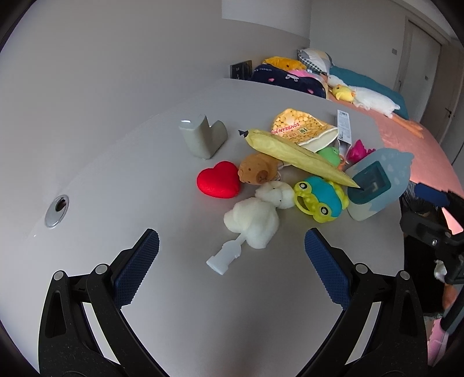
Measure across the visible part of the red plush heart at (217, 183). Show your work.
Actual size ~ 3.6 cm
Endpoints: (215, 165), (220, 197)
Size in the image = sqrt((220 - 215)**2 + (197 - 165)**2) = 32 px
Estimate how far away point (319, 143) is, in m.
0.20
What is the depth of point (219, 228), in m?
0.17
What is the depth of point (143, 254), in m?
0.08
